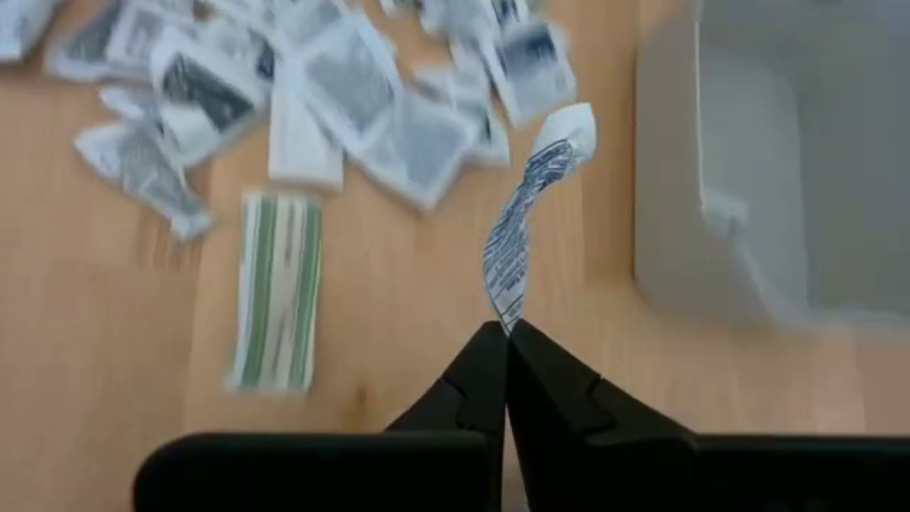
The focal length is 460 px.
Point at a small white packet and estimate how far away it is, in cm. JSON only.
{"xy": [413, 161], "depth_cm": 22.2}
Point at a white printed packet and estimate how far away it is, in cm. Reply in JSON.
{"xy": [506, 263], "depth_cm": 12.1}
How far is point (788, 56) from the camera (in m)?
0.298
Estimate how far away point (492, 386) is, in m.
0.071
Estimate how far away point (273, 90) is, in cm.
21.5
